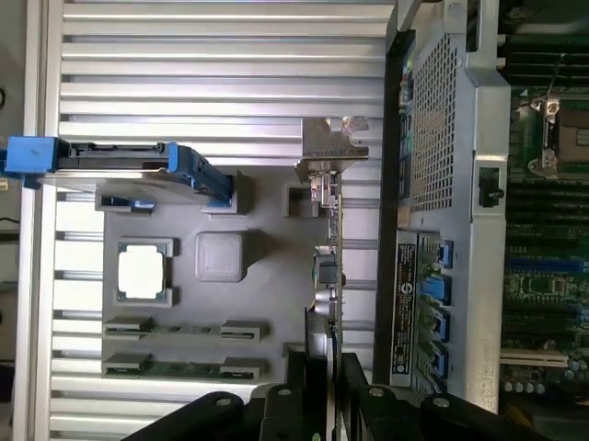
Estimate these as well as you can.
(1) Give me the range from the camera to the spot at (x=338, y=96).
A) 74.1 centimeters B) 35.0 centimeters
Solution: B) 35.0 centimeters
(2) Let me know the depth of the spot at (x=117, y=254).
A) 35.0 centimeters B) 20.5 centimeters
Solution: A) 35.0 centimeters
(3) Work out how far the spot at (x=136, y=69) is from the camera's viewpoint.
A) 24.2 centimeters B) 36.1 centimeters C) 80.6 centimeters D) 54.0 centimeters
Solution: B) 36.1 centimeters
